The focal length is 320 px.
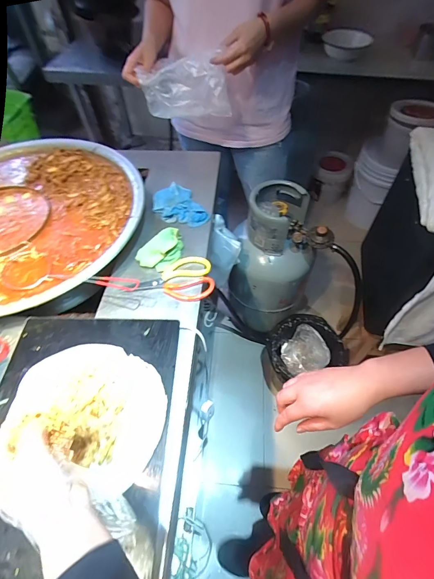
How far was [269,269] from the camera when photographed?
108.4 cm

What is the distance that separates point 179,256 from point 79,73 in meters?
1.295

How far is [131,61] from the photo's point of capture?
0.803m

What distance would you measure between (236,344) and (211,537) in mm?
693

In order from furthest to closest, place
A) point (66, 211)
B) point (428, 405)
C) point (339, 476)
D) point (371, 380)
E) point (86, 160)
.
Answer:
point (86, 160)
point (66, 211)
point (371, 380)
point (339, 476)
point (428, 405)

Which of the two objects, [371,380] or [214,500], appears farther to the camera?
[214,500]

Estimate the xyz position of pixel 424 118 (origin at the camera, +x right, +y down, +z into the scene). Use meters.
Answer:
(0.965, -0.792, 1.499)

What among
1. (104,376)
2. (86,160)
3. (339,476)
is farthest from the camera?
(86,160)

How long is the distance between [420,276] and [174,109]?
0.819 m

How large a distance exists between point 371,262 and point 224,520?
99.7cm

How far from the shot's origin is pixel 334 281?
1.616 metres

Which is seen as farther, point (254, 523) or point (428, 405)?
point (254, 523)

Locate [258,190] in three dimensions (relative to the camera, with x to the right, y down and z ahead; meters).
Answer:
(0.139, -0.330, 1.073)

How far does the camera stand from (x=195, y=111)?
85.9 cm

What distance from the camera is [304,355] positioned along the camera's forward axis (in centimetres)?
119.0

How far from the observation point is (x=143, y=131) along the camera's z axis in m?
2.159

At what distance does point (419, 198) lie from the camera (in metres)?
0.730

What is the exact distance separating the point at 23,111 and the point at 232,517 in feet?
8.037

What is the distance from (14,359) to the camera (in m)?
0.584

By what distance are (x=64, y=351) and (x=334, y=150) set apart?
1.833 meters

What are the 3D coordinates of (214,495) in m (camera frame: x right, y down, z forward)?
(-0.009, 0.721, 1.132)

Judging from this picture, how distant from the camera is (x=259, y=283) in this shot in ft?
3.662

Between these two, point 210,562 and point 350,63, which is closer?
point 210,562
